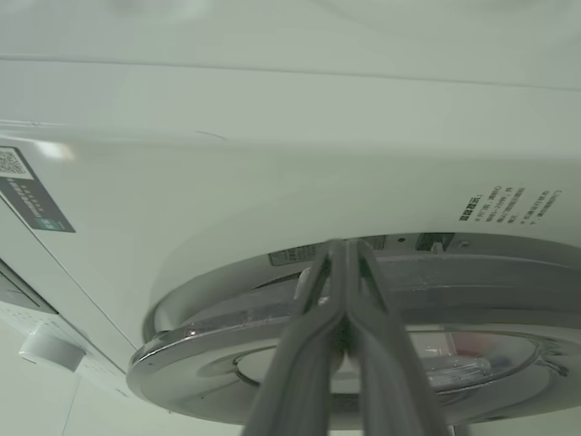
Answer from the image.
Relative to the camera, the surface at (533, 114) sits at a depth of 175 mm.
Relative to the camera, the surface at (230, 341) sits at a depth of 236 mm.
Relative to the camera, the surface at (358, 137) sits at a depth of 166 mm.
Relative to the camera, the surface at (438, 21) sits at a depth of 209 mm.
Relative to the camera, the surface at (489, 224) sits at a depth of 201 mm.
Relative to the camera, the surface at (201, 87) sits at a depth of 177 mm.
